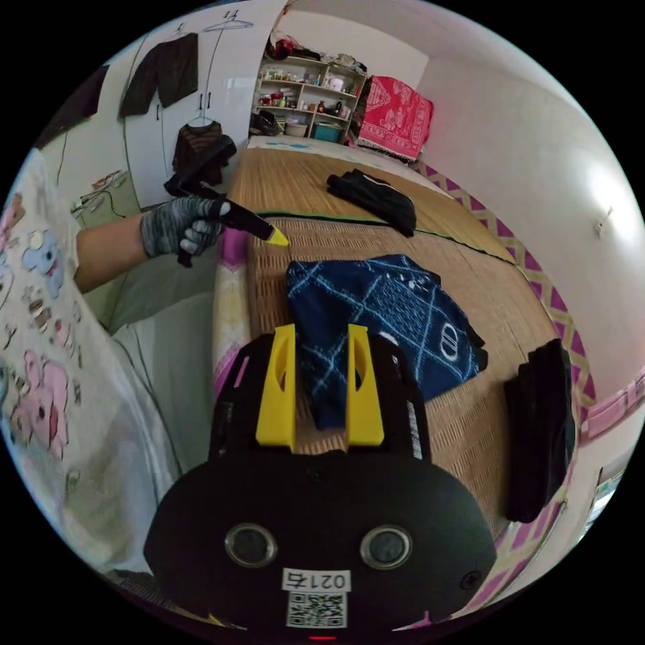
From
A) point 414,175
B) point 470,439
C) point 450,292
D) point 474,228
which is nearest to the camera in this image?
point 470,439

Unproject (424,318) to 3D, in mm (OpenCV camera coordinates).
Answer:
(183, -17, 318)

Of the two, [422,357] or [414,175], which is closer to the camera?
[422,357]

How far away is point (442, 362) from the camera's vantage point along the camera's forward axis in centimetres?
28.2

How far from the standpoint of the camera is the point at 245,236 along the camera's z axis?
35.8 cm

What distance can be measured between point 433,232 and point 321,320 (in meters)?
0.68

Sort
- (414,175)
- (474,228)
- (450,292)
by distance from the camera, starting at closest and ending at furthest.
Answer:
(450,292) < (474,228) < (414,175)

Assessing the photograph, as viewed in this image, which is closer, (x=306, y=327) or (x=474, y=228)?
(x=306, y=327)

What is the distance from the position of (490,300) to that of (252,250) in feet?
2.36

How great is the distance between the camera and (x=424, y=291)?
357 mm

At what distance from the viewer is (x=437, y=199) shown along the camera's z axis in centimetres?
112.3

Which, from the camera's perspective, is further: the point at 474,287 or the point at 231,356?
the point at 474,287

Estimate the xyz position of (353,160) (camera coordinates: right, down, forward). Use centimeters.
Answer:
(22.0, -126.9, 111.0)

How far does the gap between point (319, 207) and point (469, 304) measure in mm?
505

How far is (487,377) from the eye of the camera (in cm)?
32.0

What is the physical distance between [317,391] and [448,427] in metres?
0.23

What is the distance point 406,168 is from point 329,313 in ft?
8.68

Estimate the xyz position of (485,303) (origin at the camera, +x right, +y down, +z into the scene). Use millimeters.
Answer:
(512, -78, 472)

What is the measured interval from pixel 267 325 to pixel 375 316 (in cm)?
16.0

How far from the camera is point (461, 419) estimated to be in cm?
25.7

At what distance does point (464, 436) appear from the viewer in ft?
0.79

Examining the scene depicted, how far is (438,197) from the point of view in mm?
1199

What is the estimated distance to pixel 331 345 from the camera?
0.24 m
